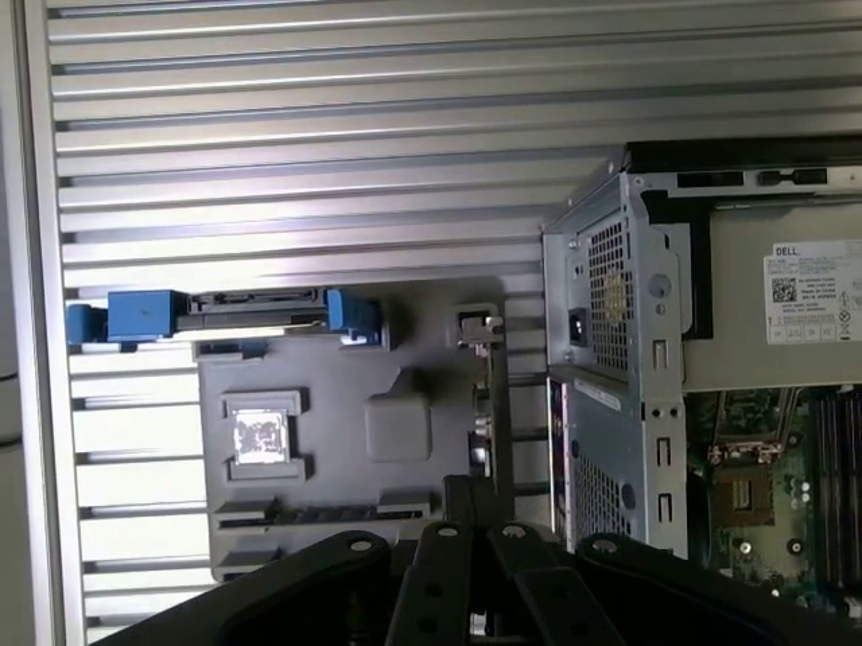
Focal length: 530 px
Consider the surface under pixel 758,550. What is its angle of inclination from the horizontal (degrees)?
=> 3
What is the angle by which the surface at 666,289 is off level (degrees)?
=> 2
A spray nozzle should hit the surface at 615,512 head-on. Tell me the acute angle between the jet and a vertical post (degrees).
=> 90
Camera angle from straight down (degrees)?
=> 1
